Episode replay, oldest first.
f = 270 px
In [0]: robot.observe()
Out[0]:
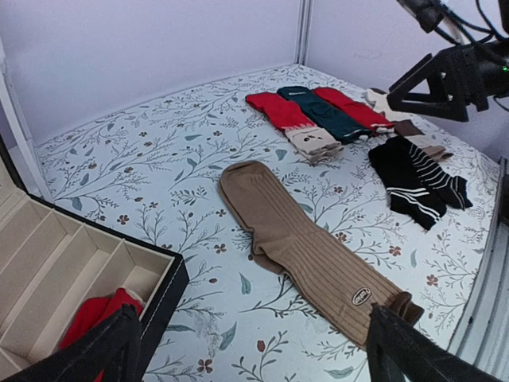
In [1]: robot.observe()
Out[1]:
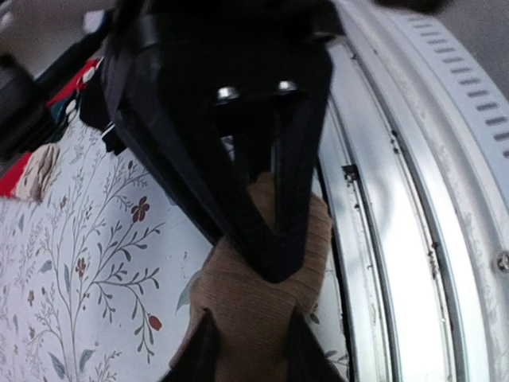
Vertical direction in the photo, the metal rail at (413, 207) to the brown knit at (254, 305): down.
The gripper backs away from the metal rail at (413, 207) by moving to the left.
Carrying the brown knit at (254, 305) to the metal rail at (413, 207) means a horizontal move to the right in the frame.
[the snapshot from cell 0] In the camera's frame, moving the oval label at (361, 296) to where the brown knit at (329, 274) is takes 0.03 metres to the left, 0.02 metres up and 0.02 metres forward.
